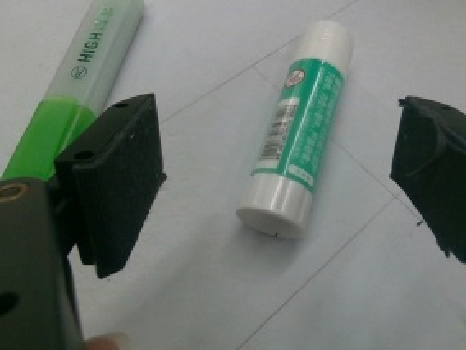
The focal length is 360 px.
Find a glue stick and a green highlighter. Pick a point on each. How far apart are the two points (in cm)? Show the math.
Glue stick: pixel (276, 202), depth ~ 11.9 cm
Green highlighter: pixel (69, 109), depth ~ 14.8 cm
Difference in the image plane ~ 9.1 cm
Depth difference = 14.8 - 11.9 = 2.9 cm
Distance = sqrt(difference in the image plane**2 + depth difference**2) = sqrt(9.1**2 + 2.9**2) = 9.6 cm
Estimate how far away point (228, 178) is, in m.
0.150
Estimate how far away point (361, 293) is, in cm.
12.8
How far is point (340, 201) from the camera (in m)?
0.145
